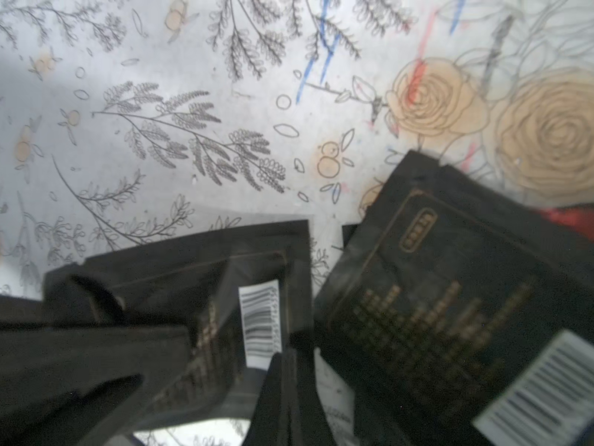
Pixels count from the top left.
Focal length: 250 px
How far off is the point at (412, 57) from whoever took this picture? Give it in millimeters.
94 mm

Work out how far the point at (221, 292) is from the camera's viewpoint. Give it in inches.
4.0 in

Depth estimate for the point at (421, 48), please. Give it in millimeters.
94 mm

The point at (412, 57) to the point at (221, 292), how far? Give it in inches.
4.4 in

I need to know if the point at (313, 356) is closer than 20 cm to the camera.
yes

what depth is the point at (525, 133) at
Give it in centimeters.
8.7 cm

